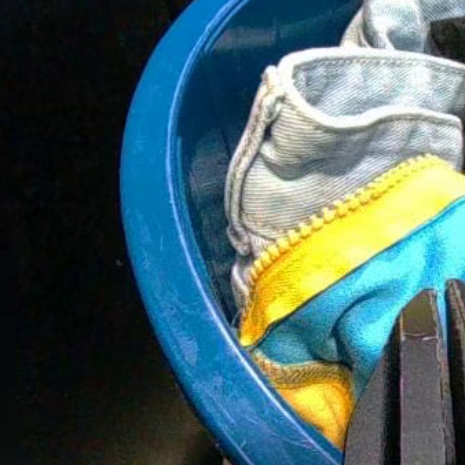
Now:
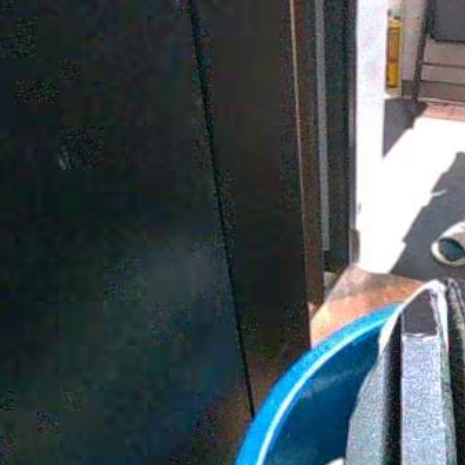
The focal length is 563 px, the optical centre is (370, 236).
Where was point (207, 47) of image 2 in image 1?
out of view
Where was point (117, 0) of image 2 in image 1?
out of view
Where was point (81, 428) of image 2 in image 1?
out of view
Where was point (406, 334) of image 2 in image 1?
on the gripper
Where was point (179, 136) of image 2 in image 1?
out of view
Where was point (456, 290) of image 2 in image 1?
on the gripper
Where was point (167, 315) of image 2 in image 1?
out of view
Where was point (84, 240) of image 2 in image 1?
out of view
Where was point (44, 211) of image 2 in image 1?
out of view
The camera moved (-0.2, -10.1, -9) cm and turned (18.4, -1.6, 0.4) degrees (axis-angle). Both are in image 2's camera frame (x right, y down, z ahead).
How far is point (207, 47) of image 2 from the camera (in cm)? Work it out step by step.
In image 1: out of view, so can't triangulate
Estimated depth: about 25.0 cm
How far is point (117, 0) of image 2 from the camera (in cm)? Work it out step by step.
In image 1: out of view, so can't triangulate
Estimated depth: about 19.1 cm
